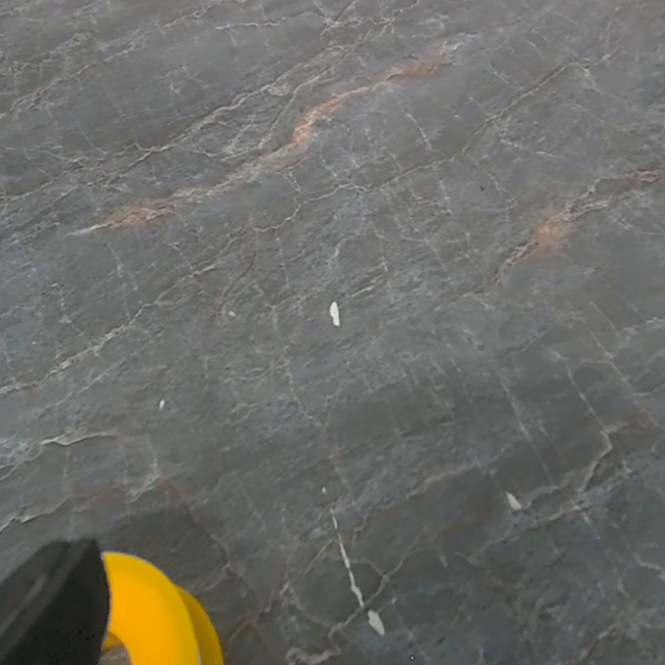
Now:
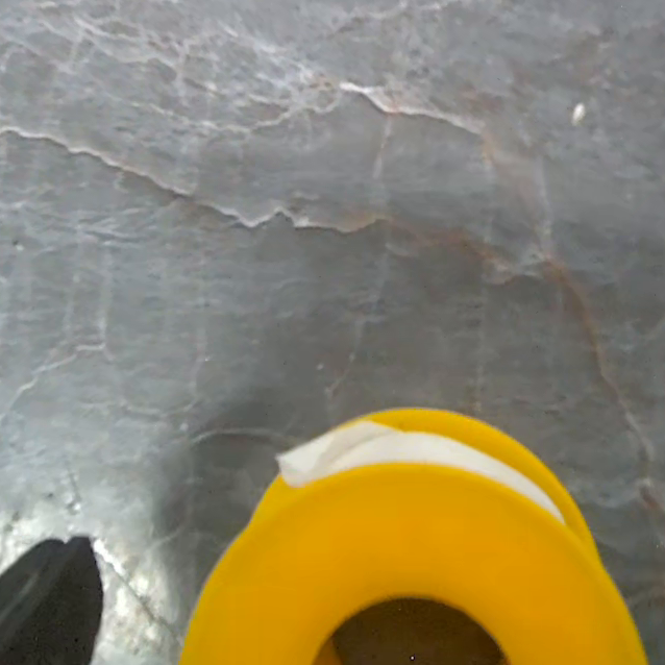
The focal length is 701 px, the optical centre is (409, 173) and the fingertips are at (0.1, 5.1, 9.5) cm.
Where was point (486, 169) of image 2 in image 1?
[120, 449]
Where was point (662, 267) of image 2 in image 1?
[214, 455]
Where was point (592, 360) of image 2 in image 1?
[188, 516]
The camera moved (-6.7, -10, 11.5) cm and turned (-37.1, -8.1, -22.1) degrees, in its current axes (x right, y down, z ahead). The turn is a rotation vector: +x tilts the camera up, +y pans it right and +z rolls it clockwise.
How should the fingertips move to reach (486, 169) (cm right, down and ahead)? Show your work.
In image 1: (120, 449)
Lens distortion: small, but non-square pixels can throw off triangulation
Depth ~ 11.2 cm
Right of the camera = (x - centre x) * depth / focal length = (486 - 409) * 11.2 / 701 = 1.2 cm
Down from the camera = (y - centre y) * depth / focal length = (169 - 173) * 11.2 / 701 = -0.1 cm
From the fingertips = (right, down, depth) - fingertips = (1.2, -0.1, 11.2) - (0.1, 5.1, 9.5) = (1.1, -5.2, 1.7) cm
Between the fingers? no
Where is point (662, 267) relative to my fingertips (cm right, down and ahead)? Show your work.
In image 1: (214, 455)
Lens distortion: small
Corrected for the turn = (214, 455) rotated by (37.1, 8.1, 22.1) degrees = (320, -80)
Disparity in y = -80 - 267 = -347 px
Pixels from centre = -80 - 173 = -253 px
Depth = (focal length * move down - pixels from centre * move ahead) / disparity = (701 * (-10) - (-253) * 11.5) / (-347) = (-7010 - (-2909.5)) / (-347) = -4100.5 / (-347) = 11.8 cm
Right of the camera = (x - centre x) * depth / focal length = (662 - 409) * 11.8 / 701 = 4.3 cm
Down from the camera = (y - centre y) * depth / focal length = (267 - 173) * 11.8 / 701 = 1.6 cm
From the fingertips = (right, down, depth) - fingertips = (4.3, 1.6, 11.8) - (0.1, 5.1, 9.5) = (4.2, -3.5, 2.3) cm
Between the fingers? no
